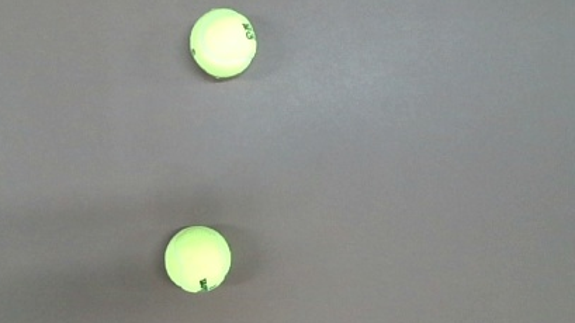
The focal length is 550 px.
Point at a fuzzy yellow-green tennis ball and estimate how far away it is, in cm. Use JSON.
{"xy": [198, 256], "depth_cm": 54.3}
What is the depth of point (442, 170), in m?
0.597
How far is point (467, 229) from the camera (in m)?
0.601
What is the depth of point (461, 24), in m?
0.588
